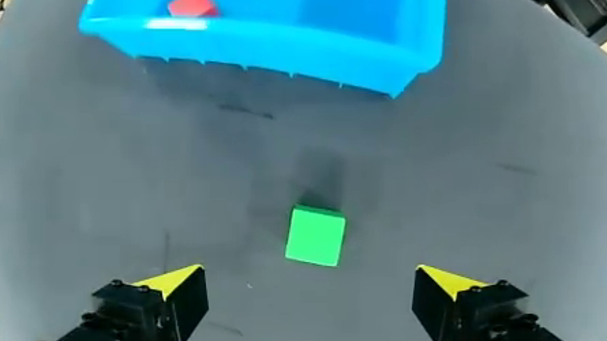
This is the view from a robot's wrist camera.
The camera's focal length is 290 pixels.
From the image, the width of the solid green cube near (315, 236) is estimated at 2.9 centimeters.
The solid green cube near (315, 236) and the small red cube near (194, 4) sit about 17.4 centimeters from each other.
